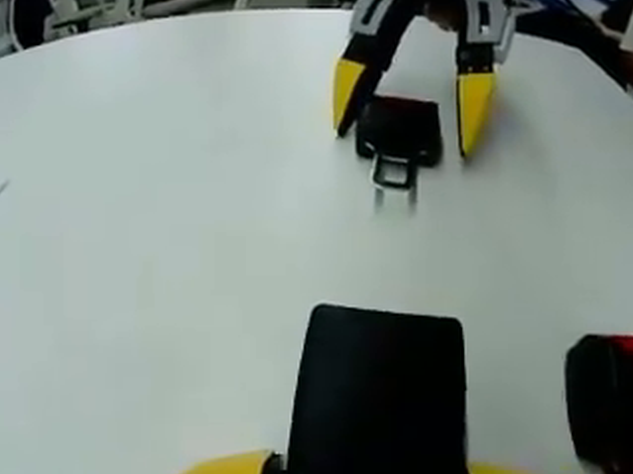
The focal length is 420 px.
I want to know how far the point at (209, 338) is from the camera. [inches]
It's roughly 6.4 inches from the lens.
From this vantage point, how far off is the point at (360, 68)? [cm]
25.7 centimeters or so.
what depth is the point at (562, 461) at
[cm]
About 11.5 centimeters.
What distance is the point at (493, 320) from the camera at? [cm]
That's 16.3 centimeters.
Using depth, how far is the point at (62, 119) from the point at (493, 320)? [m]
roughly 0.386 meters
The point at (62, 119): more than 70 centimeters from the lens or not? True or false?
false
